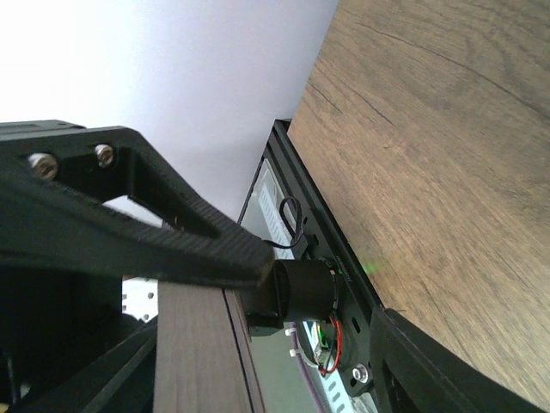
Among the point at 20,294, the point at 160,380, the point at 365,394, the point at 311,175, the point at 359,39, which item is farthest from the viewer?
the point at 311,175

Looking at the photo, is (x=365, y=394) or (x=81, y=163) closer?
(x=81, y=163)

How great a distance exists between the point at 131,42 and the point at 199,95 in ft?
0.365

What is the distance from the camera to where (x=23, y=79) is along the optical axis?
425mm

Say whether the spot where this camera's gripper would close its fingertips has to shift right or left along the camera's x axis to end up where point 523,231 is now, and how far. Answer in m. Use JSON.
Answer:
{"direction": "right", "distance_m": 0.145}

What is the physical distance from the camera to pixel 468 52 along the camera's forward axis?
0.236m

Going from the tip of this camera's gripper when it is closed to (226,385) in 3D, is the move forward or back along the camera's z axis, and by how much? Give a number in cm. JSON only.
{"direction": "back", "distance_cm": 4.0}

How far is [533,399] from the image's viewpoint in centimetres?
18.3

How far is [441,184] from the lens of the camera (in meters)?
0.249

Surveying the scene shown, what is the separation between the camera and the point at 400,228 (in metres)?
0.284

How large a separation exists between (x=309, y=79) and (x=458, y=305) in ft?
1.110

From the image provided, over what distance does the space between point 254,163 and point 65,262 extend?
54.0 cm

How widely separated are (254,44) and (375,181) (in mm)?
281

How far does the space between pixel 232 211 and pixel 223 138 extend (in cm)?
16.9

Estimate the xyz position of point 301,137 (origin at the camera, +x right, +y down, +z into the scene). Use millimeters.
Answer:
(38, -95, 463)

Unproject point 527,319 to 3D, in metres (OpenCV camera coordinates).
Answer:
(0.144, 0.064, 0.189)

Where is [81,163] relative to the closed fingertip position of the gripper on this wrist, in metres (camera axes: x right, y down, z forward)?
(-0.057, -0.047, 0.000)

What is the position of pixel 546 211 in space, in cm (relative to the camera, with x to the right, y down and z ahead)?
(15.2, 0.3, 18.5)

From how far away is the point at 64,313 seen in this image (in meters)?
0.128

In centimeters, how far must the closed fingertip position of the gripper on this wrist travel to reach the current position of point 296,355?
34.5

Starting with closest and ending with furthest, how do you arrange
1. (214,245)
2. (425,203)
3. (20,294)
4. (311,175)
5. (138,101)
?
(214,245) → (20,294) → (425,203) → (311,175) → (138,101)

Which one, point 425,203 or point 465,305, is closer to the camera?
point 465,305

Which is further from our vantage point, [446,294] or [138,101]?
[138,101]

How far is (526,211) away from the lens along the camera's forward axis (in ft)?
0.636

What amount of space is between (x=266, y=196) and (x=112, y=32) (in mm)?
312

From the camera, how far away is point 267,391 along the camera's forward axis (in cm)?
49.0

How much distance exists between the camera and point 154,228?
0.271 feet
